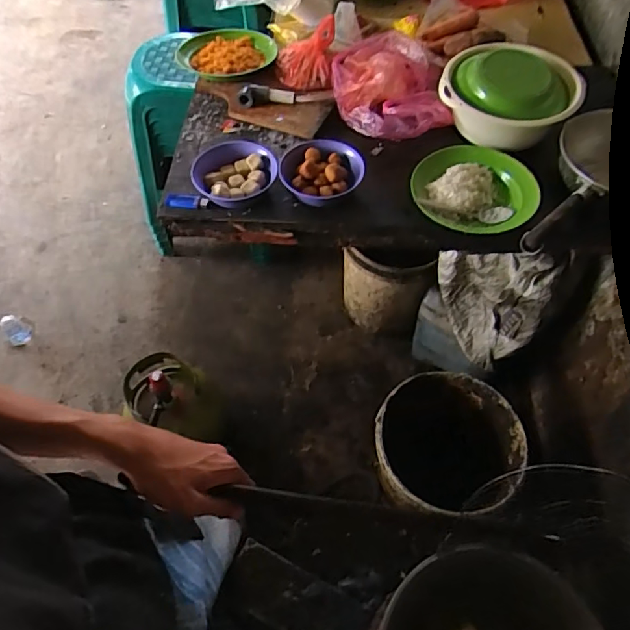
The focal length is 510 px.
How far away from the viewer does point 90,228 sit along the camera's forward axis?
1.918 meters

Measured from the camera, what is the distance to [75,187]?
2.008m

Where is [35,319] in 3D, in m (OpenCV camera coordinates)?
(-0.920, 0.014, 1.691)

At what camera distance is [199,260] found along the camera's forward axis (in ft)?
6.030

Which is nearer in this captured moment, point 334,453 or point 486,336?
point 486,336

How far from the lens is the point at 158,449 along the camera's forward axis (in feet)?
1.499

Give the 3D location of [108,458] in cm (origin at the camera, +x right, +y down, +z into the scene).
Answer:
(-17.5, 12.1, 43.5)

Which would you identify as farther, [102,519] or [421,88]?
[421,88]

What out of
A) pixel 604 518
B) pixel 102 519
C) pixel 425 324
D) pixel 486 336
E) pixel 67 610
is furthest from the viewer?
pixel 425 324

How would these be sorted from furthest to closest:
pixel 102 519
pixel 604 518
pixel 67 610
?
pixel 604 518, pixel 102 519, pixel 67 610

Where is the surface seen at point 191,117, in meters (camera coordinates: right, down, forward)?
(-0.251, -0.403, 1.047)

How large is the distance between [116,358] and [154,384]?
0.425m

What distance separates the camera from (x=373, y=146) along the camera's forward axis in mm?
1010

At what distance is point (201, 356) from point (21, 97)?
1.661 metres

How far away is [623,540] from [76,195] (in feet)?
6.698

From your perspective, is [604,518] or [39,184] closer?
[604,518]

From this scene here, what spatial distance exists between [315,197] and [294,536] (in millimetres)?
573

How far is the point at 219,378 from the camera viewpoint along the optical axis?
60.03 inches

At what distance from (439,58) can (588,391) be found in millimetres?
820

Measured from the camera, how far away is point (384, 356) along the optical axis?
1.647 m

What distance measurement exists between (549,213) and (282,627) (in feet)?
2.437

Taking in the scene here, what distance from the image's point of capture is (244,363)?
5.162 feet

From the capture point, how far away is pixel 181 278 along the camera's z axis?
70.82 inches
